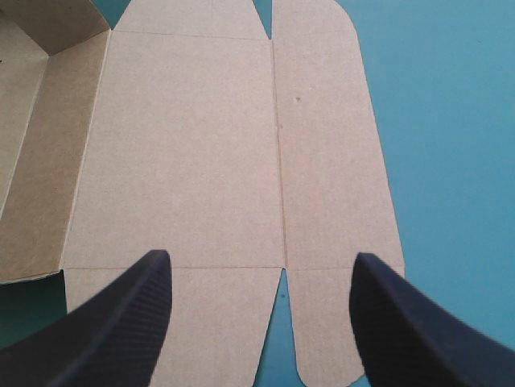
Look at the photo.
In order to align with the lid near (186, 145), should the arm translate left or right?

left

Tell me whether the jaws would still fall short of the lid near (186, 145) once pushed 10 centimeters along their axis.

Yes.

